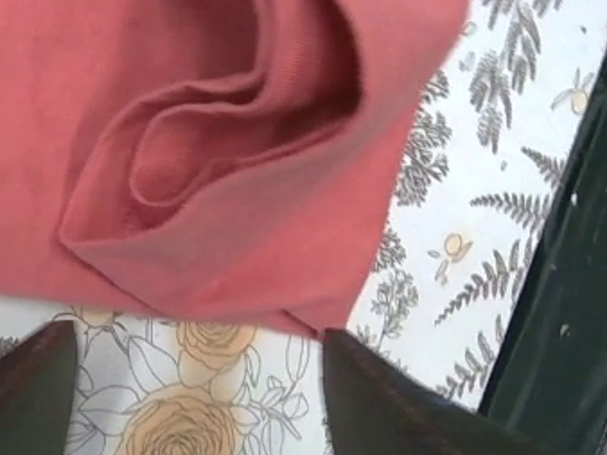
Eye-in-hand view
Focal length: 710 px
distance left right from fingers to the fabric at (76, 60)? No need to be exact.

3 cm to the left or so.

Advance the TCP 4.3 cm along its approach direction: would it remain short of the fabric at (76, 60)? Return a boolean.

True

